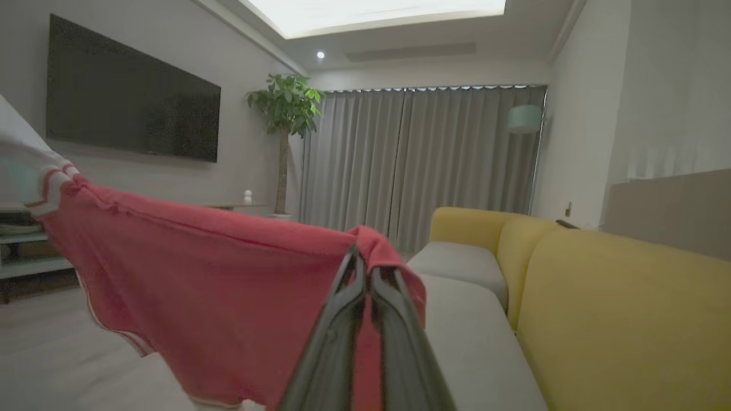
### Quick one: depth of the potted plant at (285, 109)?
A: 3.00 m
B: 0.85 m
C: 1.60 m
A

### Guess how far the wall television at (132, 91) is from the lens.
A: 8.53 m
B: 4.01 m
C: 18.13 m
D: 1.88 m
D

### hey which is further back, the spot at pixel (189, 42) or the spot at pixel (640, 371)
A: the spot at pixel (189, 42)
B: the spot at pixel (640, 371)
A

### Is it the case that the spot at pixel (512, 113) lies farther from the camera than the spot at pixel (298, 157)?
A: Yes
B: No
B

### Distance, the wall television at (132, 91) to the spot at pixel (247, 129)?
A: 0.57 m
B: 1.19 m
C: 0.40 m
D: 0.82 m
B

### Is the camera more than 1 m away from the spot at pixel (247, 129)?
A: Yes
B: No
A

### How much distance separates the camera from the spot at pixel (302, 216)?
A: 1.26 m
B: 3.99 m
C: 0.71 m
D: 2.24 m
B

### Guess how far the spot at pixel (357, 113) is from the lens.
A: 7.08 m
B: 3.66 m
B

